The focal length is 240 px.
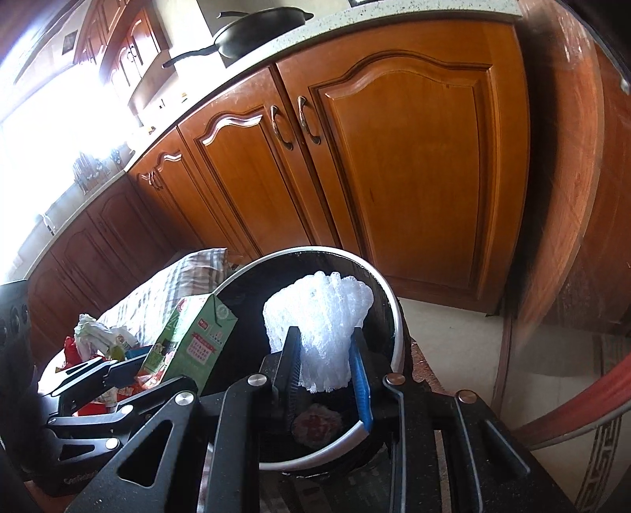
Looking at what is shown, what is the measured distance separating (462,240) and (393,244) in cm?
17.0

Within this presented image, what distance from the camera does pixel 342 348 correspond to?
0.116 meters

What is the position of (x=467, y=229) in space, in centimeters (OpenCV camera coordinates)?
(30.2, -8.5, 42.6)

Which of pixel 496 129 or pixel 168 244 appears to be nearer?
pixel 496 129

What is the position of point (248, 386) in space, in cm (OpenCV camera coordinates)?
(-2.4, 3.9, 7.3)

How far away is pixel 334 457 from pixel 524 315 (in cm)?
60.0

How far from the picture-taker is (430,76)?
0.255 metres

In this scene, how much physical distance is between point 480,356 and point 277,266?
1.952ft

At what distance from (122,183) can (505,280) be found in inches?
72.09

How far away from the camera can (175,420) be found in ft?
0.175

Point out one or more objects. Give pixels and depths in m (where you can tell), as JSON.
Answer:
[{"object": "patterned rug", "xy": [603, 454]}, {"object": "carton", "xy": [193, 339], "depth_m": 0.135}, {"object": "white foam net", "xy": [319, 320]}]

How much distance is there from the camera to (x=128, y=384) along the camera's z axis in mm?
122

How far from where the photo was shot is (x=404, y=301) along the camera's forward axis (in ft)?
2.317

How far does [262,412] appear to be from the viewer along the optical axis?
0.067 metres

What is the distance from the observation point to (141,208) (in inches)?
46.68

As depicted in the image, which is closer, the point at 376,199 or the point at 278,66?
the point at 278,66

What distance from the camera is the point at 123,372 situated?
0.122 m

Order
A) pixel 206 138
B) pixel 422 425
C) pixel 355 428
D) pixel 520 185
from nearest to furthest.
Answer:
pixel 422 425
pixel 355 428
pixel 520 185
pixel 206 138
